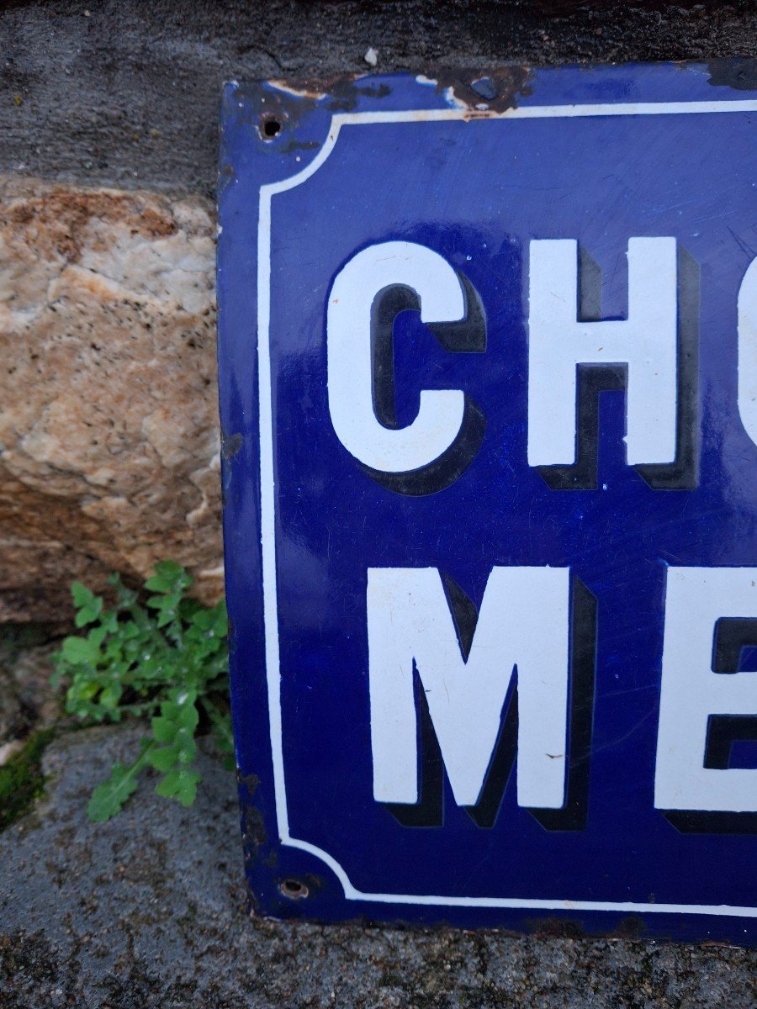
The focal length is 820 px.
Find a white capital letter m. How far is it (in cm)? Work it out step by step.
Location: (468, 682)
Edge pixels: (436, 569), (474, 803)
Size in pixels = √((474 − 436)² + (803 − 569)²) = 237 px
Actual size ≈ 7.7 cm
Depth = focal length × actual size ÷ size in pixels = 820 × 7.7 ÷ 237 = 26.6 cm
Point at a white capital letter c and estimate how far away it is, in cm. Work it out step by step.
Location: (358, 355)
Edge pixels: (389, 242), (389, 472)
Size in pixels = 472 − 242 = 230 px
Actual size ≈ 7.3 cm
Depth = focal length × actual size ÷ size in pixels = 820 × 7.3 ÷ 230 = 26.0 cm
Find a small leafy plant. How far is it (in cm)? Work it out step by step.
Location: (148, 680)
Edge pixels: (156, 565), (158, 793)
Size in pixels = √((158 − 156)² + (793 − 565)²) = 228 px
Actual size ≈ 9.0 cm
Depth = focal length × actual size ÷ size in pixels = 820 × 9.0 ÷ 228 = 32.4 cm
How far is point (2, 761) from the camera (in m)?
0.321
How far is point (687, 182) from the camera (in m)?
0.251
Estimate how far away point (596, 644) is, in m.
0.259
